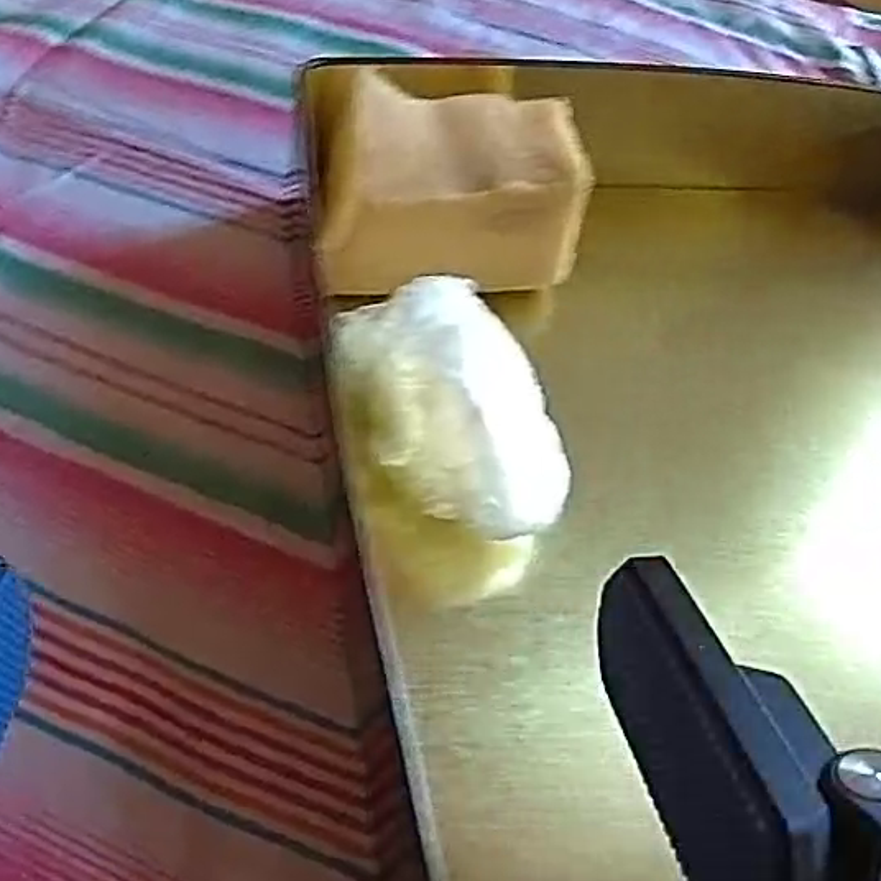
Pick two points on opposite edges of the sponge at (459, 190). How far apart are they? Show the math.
Physical span ≈ 7.8 cm
Endpoints: (324, 179), (585, 202)
Span in pixels = √((585 − 324)² + (202 − 179)²) = 262 px
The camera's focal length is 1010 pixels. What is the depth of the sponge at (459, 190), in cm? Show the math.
Distance from the camera = focal length × physical span ÷ span in pixels = 1010 × 7.8 ÷ 262 = 30.1 cm
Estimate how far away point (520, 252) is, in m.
0.304
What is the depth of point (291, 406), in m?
0.288
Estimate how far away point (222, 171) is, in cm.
36.4
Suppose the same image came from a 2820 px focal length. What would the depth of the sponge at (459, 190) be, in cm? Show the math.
Distance from the camera = focal length × physical span ÷ span in pixels = 2820 × 7.8 ÷ 262 = 84.0 cm
